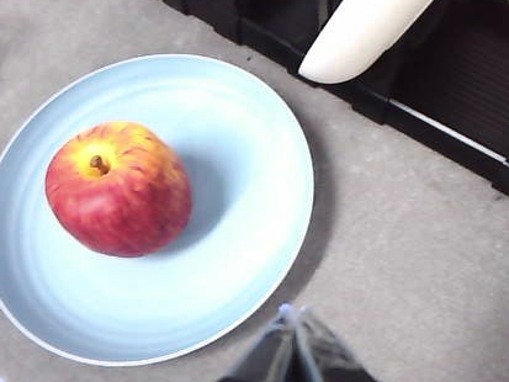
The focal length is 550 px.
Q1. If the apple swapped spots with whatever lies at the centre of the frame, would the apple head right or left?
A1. right

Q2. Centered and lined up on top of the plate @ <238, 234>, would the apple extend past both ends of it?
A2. no

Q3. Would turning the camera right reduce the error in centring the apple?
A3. no

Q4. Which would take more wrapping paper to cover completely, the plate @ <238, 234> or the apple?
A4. the plate

